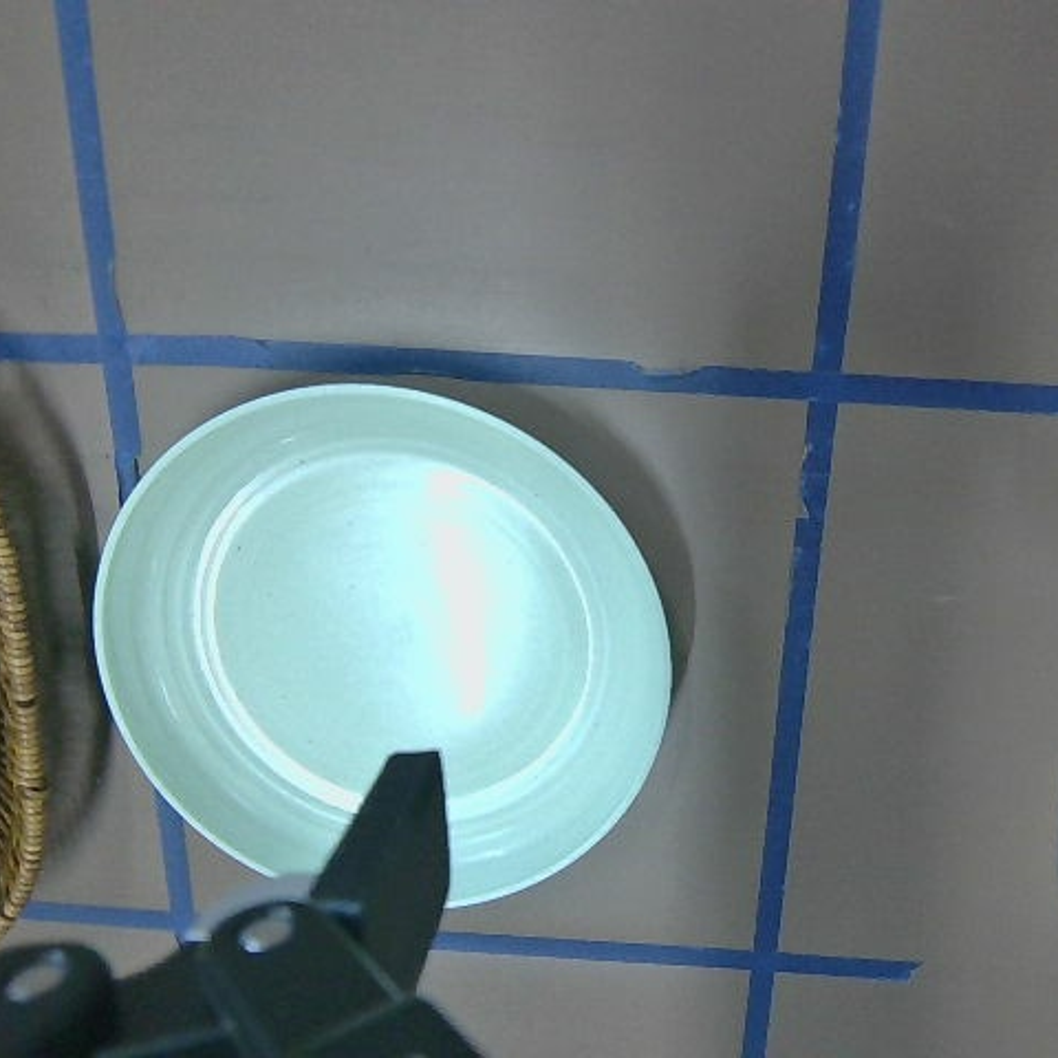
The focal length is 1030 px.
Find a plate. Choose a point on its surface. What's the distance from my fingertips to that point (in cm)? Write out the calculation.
Where the fingertips would meet: at (752, 776), depth: about 15.9 cm
Plate: at (355, 574), depth: about 36.1 cm
Ahead = object depth - fingertip depth = 36.1 - 15.9 = 20.2 cm
Right of the fingertips: about -12.4 cm
Down from the fingertips: about -2.2 cm
Total distance = sqrt(ahead^2 + right^2 + down^2) = sqrt(20.2^2 + (-12.4)^2 + (-2.2)^2) = 23.8 cm
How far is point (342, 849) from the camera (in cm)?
11.6
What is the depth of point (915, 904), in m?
0.41
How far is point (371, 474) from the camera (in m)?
0.35
